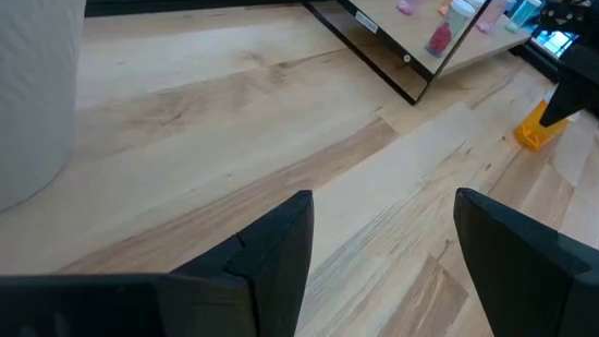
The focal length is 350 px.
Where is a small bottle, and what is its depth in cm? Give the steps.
Location: (461, 11)
Edge pixels: (429, 52), (465, 4)
Size in the image = sqrt((465 - 429)^2 + (52 - 4)^2) = 60 px
Real size: about 6.2 cm
Depth = focal length * real size / size in the image = 350 * 6.2 / 60 = 36.2 cm
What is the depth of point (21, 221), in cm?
17.6
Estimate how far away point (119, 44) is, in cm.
27.9
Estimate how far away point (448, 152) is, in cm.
37.1
